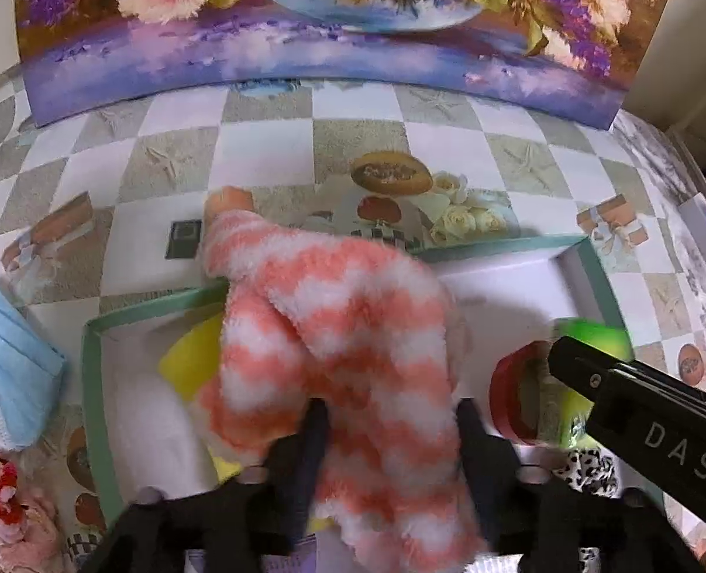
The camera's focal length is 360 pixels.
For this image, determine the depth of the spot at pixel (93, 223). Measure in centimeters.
approximately 18.7 centimeters

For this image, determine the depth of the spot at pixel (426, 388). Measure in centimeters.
approximately 7.9 centimeters

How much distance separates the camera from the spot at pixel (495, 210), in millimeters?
approximately 225 millimeters

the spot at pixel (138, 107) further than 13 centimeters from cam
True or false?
true

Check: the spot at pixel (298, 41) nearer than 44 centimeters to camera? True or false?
true

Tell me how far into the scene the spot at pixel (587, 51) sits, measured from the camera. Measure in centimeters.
approximately 23.0 centimeters

